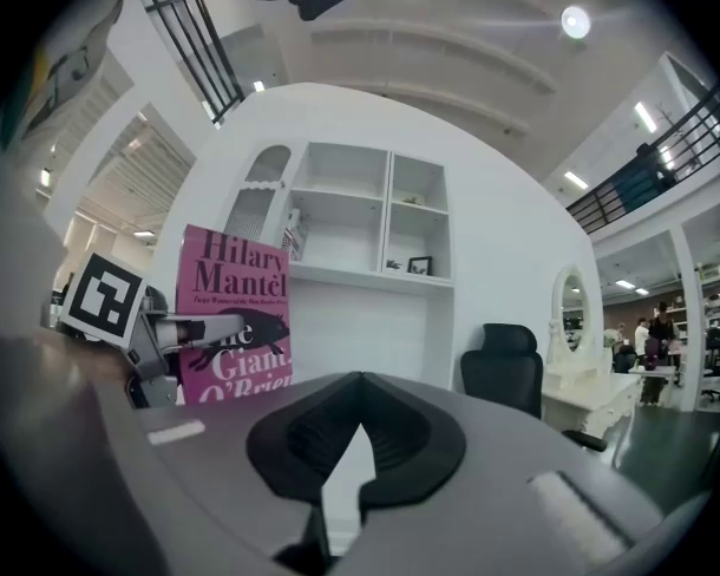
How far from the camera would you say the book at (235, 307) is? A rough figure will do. ~20 cm
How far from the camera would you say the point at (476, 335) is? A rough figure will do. ~78 cm
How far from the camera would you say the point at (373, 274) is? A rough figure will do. ~62 cm
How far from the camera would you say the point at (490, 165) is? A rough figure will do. ~104 cm
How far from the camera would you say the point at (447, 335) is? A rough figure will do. ~62 cm
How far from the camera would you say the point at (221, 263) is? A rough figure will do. ~19 cm
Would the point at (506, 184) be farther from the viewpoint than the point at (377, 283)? yes
